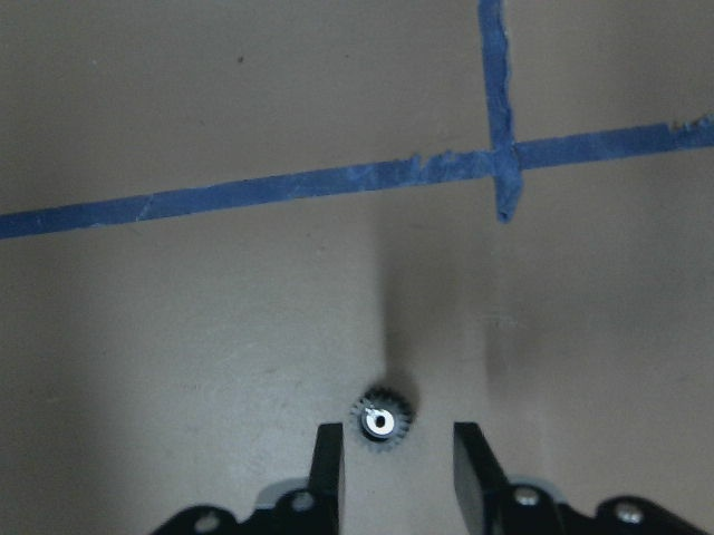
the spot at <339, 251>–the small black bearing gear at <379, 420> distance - 6.5 centimetres
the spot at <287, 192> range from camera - 19.4 centimetres
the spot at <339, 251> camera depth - 19.2 centimetres
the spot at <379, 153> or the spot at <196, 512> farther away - the spot at <379, 153>
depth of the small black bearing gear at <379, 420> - 19.3 centimetres
